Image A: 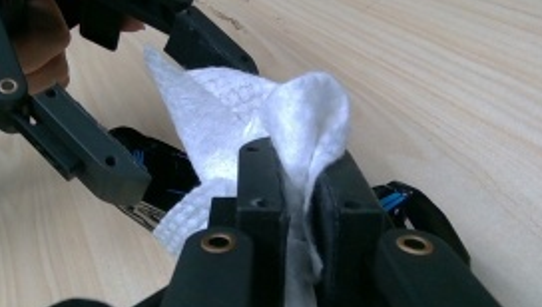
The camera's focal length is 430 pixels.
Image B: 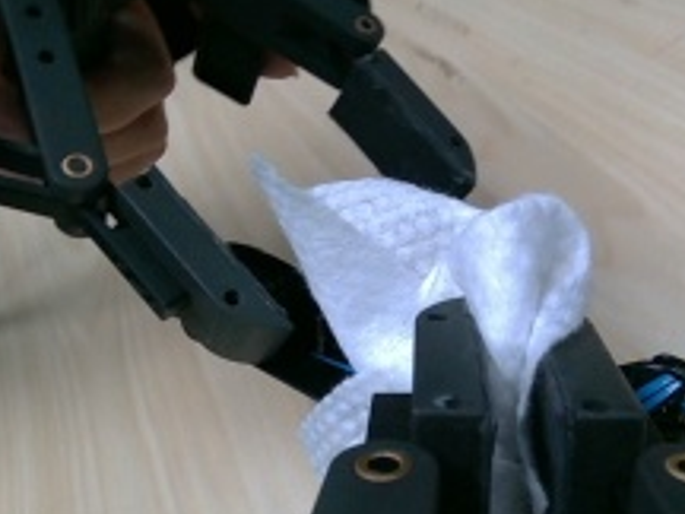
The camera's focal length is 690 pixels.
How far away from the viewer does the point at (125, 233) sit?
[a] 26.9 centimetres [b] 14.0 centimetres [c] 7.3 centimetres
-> b
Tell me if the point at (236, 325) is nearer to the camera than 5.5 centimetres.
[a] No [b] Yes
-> a
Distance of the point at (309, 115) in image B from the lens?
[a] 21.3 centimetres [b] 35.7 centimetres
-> b
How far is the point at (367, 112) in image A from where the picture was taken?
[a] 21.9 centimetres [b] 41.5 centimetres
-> a
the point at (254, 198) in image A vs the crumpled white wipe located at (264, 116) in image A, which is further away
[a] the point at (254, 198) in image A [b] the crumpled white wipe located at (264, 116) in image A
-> b
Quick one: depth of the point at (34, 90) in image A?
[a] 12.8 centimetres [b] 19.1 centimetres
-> b
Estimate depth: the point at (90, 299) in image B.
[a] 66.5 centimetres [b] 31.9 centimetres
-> b
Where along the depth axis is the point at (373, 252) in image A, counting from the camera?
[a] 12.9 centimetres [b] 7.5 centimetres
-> b
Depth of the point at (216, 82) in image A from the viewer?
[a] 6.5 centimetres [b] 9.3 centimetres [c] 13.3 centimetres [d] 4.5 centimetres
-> c
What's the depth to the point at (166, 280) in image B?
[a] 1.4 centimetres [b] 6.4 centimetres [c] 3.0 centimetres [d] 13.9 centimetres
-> d
